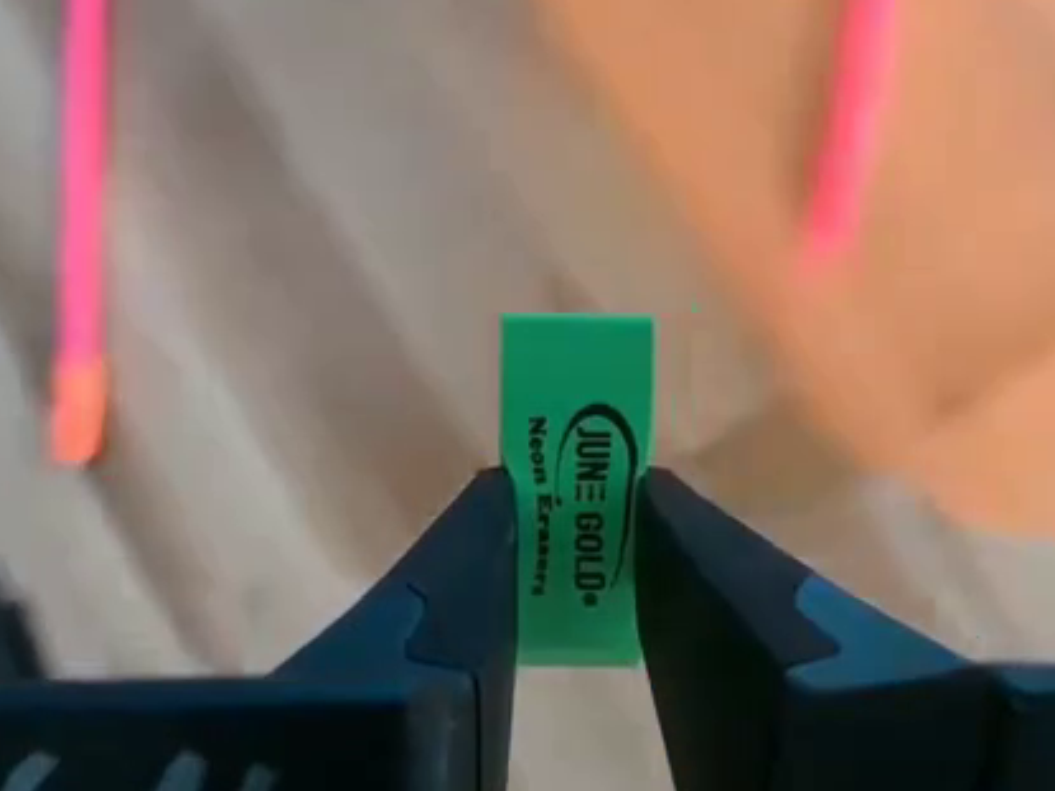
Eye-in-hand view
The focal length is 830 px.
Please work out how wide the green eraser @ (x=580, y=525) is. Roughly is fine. A gripper closing on the green eraser @ (x=580, y=525) needs an opening of about 15 mm.
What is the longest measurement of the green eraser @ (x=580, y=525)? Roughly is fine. Measured along its longest side, the green eraser @ (x=580, y=525) is about 43 mm.
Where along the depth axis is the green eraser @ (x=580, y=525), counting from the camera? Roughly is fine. The green eraser @ (x=580, y=525) has a depth from the camera of 101 mm.
